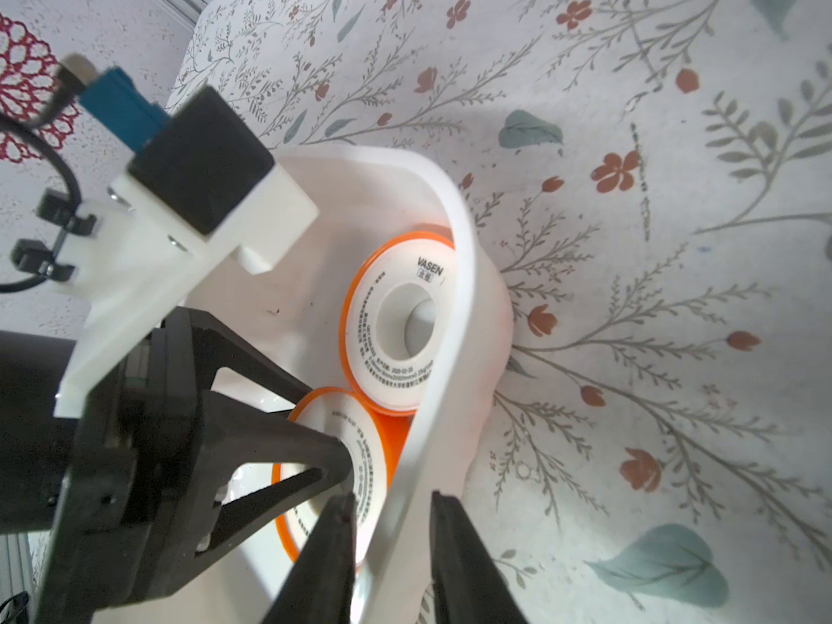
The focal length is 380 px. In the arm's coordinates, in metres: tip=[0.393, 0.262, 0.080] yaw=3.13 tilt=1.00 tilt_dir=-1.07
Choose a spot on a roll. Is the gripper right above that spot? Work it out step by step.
Roll: at (397, 304)
Spot straight below the gripper: (496, 499)
Offset right in the image ≈ -0.031 m
Offset up in the image ≈ 0.076 m
Image right, in the arm's axes = (cos(yaw), sin(yaw)) = (cos(3.13), sin(3.13)) = (-1.000, 0.012)
Image up, in the arm's axes = (-sin(yaw), cos(yaw)) = (-0.012, -1.000)
Move = offset right × image right + offset up × image up = -0.031 × (-1.000, 0.012) + 0.076 × (-0.012, -1.000) = (0.030, -0.076) m
Goal = tip + move = (0.393, 0.262) + (0.030, -0.076) = (0.423, 0.186) m
Length of the move = √(0.030² + (-0.076)²) = 0.082 m
Lined up (within 0.02 m)? 0.082 ≥ 0.02, so no
